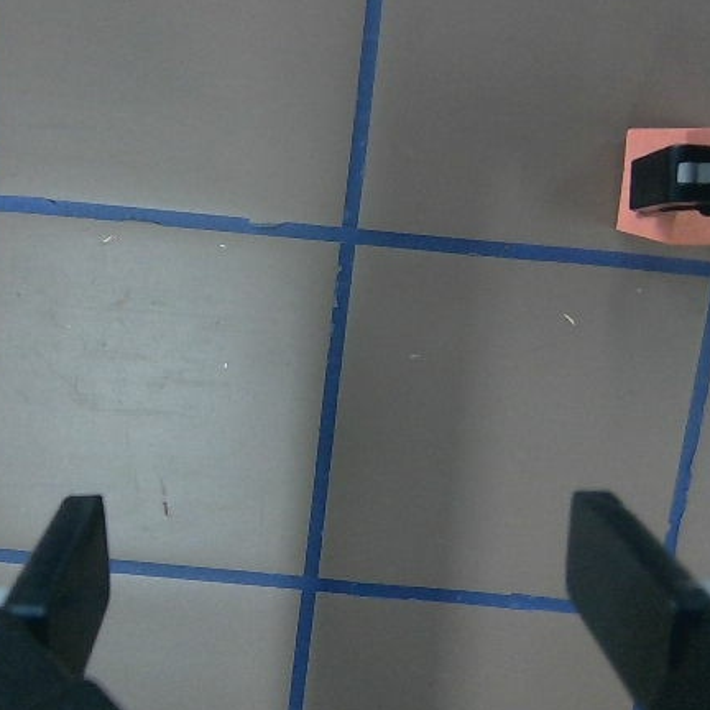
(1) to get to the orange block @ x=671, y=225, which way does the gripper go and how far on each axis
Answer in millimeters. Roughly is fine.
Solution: 196mm to the right / 35mm up / 280mm forward
